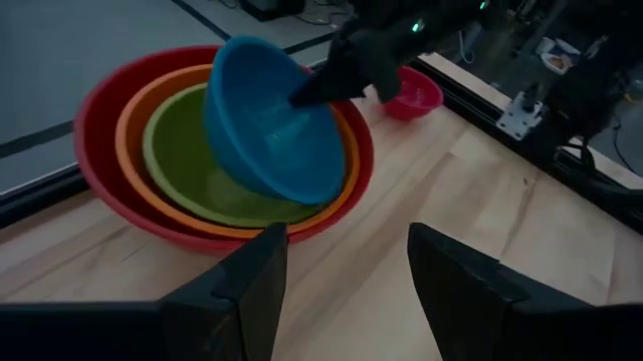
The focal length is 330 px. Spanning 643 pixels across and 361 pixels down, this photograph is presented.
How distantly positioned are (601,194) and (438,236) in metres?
0.610

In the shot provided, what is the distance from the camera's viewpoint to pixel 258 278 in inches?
2.80

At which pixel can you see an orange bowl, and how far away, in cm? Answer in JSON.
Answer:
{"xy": [136, 115], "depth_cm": 29.6}

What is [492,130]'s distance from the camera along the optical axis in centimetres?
59.3

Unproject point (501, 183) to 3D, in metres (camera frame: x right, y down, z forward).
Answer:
(0.284, -0.002, 0.517)

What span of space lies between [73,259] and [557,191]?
2.191 feet

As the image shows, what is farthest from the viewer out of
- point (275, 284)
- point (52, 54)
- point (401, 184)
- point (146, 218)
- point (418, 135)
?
point (52, 54)

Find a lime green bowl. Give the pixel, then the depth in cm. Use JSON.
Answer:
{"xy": [202, 181], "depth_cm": 34.2}

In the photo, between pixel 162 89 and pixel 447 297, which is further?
pixel 162 89

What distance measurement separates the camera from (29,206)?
0.307m

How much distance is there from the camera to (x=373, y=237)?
0.392 meters

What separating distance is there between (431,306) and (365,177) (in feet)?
0.709

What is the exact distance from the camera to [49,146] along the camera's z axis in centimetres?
137.1

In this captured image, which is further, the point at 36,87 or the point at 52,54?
the point at 52,54

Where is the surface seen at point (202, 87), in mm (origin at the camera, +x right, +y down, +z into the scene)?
(-129, -102, 343)

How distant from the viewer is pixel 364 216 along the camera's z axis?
409mm

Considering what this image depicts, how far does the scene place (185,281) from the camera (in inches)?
12.07

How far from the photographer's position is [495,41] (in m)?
3.007

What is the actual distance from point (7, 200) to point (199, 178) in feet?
0.556
